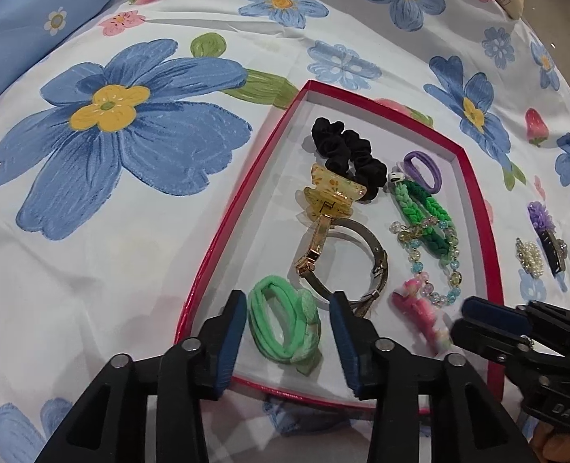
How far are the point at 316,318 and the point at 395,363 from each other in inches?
2.68

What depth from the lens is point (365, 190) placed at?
168 millimetres

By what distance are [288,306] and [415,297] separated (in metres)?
0.092

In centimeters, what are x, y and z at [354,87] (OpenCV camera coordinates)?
(9.5, -19.7, 29.2)

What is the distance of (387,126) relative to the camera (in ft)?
0.856

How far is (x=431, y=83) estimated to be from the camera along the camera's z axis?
350 mm

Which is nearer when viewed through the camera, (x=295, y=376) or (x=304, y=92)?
(x=295, y=376)

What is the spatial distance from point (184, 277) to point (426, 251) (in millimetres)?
179

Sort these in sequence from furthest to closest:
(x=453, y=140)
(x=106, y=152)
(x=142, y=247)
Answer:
1. (x=453, y=140)
2. (x=106, y=152)
3. (x=142, y=247)

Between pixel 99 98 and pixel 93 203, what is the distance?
0.450 ft

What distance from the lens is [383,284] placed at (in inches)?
5.89

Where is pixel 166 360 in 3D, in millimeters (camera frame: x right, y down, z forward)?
(-39, 42, 67)

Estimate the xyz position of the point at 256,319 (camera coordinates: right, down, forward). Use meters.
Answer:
(-0.015, 0.046, 0.126)

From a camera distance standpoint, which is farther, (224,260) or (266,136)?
(266,136)

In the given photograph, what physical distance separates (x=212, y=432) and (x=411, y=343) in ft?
0.429

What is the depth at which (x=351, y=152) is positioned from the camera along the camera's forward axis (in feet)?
0.683

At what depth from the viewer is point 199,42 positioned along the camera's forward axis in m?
0.246

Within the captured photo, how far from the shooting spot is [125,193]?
141 mm

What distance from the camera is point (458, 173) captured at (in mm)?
246

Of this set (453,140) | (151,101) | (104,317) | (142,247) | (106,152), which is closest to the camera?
(104,317)

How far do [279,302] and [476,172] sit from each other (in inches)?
12.95

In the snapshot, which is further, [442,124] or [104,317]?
[442,124]

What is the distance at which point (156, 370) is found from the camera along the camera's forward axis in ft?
0.227
